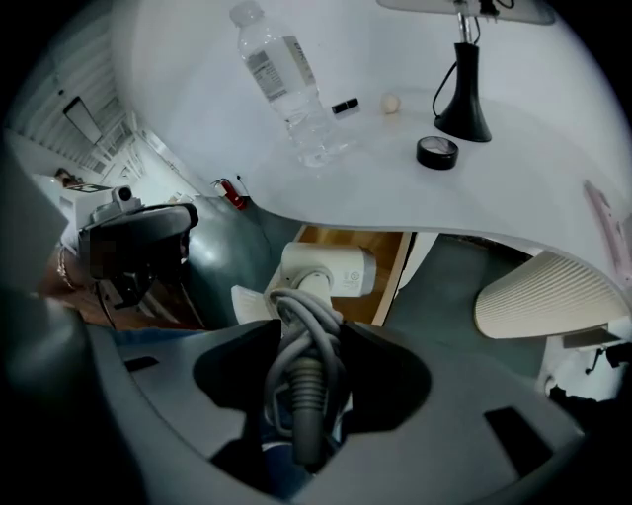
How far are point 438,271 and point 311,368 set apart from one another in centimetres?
109.2

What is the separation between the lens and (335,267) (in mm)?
136

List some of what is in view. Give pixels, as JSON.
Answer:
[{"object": "open drawer", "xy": [347, 237]}, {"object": "hair dryer", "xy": [332, 270]}, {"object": "table", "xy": [513, 197]}]

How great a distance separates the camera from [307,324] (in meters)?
0.089

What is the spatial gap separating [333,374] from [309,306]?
0.046m

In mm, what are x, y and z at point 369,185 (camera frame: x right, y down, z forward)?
(65, -78, 170)

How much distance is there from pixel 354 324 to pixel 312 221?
12.5 centimetres

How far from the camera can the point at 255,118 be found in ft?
2.236

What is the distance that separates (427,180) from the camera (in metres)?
0.142

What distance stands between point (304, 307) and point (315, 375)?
0.044 meters

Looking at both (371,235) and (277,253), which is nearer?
(371,235)

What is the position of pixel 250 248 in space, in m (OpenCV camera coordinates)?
(-0.684, -0.010, 1.447)

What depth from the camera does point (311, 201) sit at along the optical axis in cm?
19.5

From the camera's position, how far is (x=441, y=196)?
127 millimetres

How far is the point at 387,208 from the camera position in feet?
0.479

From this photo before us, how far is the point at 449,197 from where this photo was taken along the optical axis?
0.123m

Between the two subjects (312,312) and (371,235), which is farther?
(371,235)

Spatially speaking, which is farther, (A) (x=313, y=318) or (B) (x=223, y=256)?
(B) (x=223, y=256)
